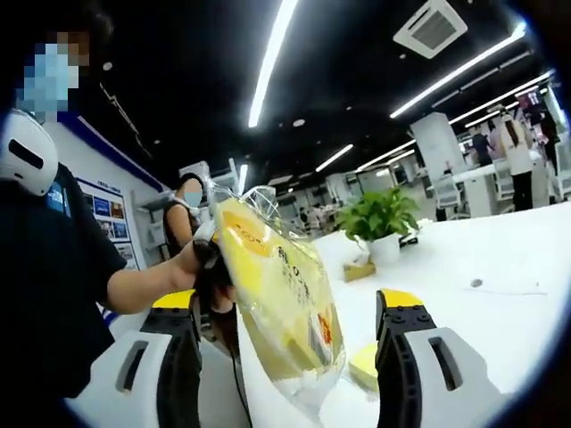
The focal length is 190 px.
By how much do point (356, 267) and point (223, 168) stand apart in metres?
3.89

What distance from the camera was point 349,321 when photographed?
0.43 m

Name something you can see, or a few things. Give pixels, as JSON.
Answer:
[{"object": "white table", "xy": [500, 303]}, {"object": "bag", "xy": [280, 308]}]

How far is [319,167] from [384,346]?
5374 mm

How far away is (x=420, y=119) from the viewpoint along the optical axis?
385.5 centimetres

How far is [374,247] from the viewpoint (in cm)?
67.7

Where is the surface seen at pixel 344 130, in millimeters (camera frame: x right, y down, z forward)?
(1345, -1857, 3953)

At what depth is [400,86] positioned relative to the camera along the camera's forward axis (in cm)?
259.6

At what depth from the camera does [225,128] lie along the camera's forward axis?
9.252ft

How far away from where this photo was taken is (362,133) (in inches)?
166.40

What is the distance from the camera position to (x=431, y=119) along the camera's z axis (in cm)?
354.1

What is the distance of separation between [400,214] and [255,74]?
2364 millimetres

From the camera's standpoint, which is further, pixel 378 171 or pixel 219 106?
pixel 378 171

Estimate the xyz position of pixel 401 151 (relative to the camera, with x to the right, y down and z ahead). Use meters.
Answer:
(3.343, -1.731, 4.550)

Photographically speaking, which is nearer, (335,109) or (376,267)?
(376,267)

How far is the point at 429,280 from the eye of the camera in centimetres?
42.5

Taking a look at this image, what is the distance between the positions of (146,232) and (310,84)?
10.597 ft

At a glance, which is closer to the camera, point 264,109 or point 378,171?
point 264,109
